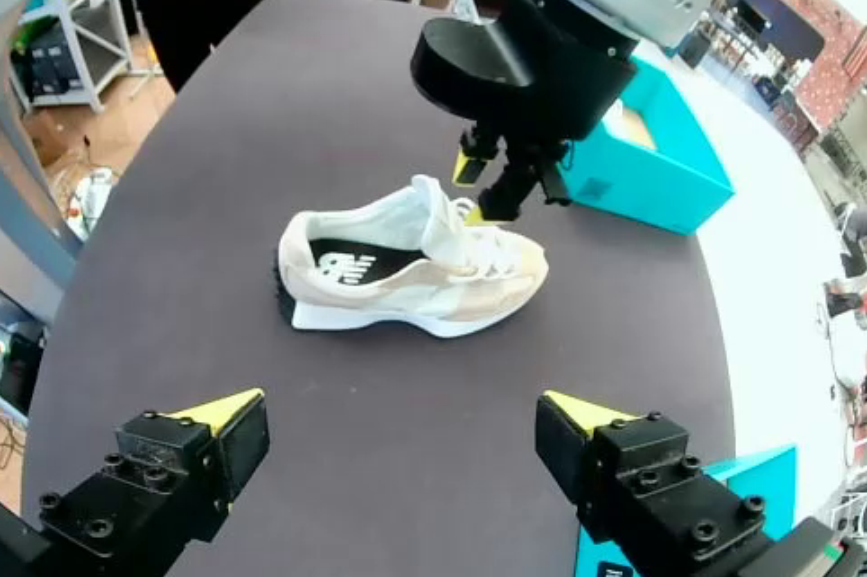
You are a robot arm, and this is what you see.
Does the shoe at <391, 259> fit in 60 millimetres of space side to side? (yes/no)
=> no
